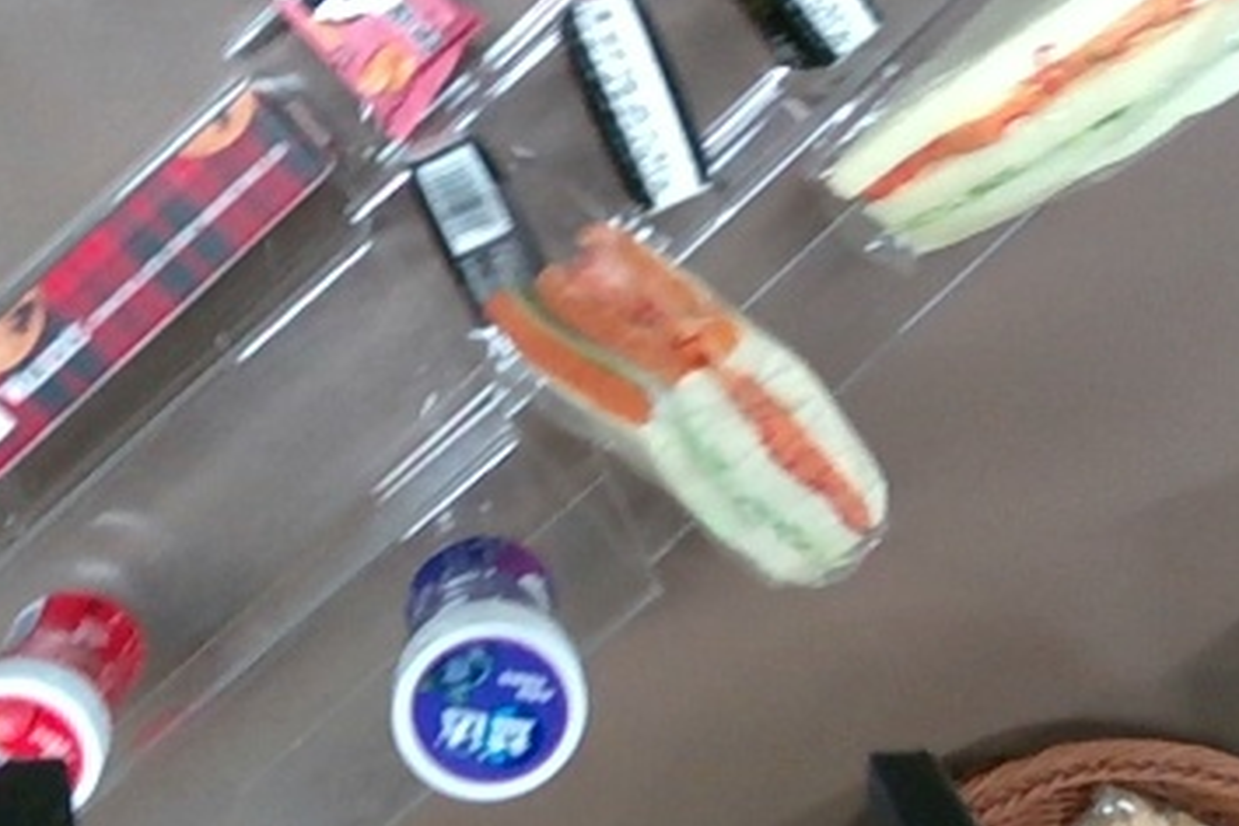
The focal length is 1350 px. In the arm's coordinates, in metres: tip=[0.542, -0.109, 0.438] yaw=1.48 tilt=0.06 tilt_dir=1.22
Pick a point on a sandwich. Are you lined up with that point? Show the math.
Sandwich: at (659, 369)
Where the gripper would land: (488, 333)
Error right in the picture ≈ 0.046 m
Error up in the picture ≈ 0.006 m (measured in the arm's xy plane; from this camera angle, the point appears below the landing spot)
Picture right, in the arm's axes = (cos(yaw), sin(yaw)) = (cos(1.48), sin(1.48)) = (0.091, 0.996)
Picture up, in the arm's axes = (-sin(yaw), cos(yaw)) = (-0.996, 0.091)
Move = error right * picture right + error up * picture up = 0.046 * (0.091, 0.996) + 0.006 * (-0.996, 0.091) = (-0.002, 0.046) m
New position = tip + move = (0.542, -0.109) + (-0.002, 0.046) = (0.540, -0.063) m
Distance to move = sqrt((-0.002)^2 + 0.046^2) = 0.046 m
Lined up (within 0.02 m)? 0.046 >= 0.02, so no
